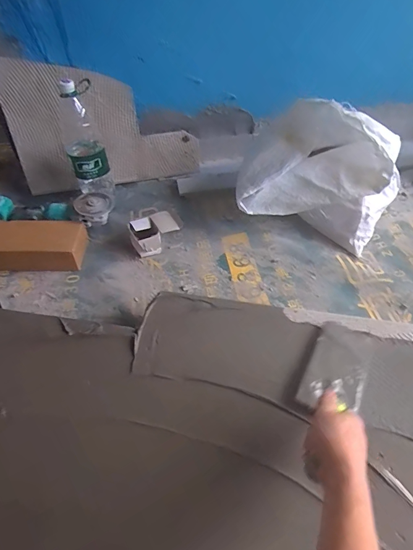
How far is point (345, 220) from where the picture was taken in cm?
87.6

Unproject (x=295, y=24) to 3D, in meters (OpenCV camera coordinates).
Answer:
(0.273, -0.767, 1.126)

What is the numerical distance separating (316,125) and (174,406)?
2.179 feet

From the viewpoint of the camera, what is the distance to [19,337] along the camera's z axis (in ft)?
2.258

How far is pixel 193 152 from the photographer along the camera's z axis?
1086mm

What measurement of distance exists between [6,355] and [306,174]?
725 mm

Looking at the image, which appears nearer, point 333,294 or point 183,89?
point 333,294

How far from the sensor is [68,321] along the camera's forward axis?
707 millimetres

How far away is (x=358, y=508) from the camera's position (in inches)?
13.76

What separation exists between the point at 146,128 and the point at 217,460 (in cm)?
85.2

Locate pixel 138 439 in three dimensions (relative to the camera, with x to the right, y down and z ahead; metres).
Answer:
(-0.104, 0.254, 0.568)

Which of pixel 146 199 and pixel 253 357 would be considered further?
pixel 146 199

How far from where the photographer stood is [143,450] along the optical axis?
0.559m

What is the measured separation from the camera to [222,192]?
3.421 ft

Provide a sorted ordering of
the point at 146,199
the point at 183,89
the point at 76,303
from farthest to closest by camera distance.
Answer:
1. the point at 183,89
2. the point at 146,199
3. the point at 76,303

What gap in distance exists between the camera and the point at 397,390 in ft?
1.980

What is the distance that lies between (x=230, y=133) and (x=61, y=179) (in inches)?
19.93

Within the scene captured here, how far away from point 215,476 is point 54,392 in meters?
0.298

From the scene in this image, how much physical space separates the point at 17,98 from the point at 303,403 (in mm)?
938

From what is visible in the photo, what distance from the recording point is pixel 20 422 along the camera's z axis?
0.588 meters

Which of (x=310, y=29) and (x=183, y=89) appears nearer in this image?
(x=310, y=29)

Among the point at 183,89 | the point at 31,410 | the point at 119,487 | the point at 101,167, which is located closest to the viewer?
the point at 119,487

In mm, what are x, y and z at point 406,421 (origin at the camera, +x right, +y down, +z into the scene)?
(311, 228, 573)
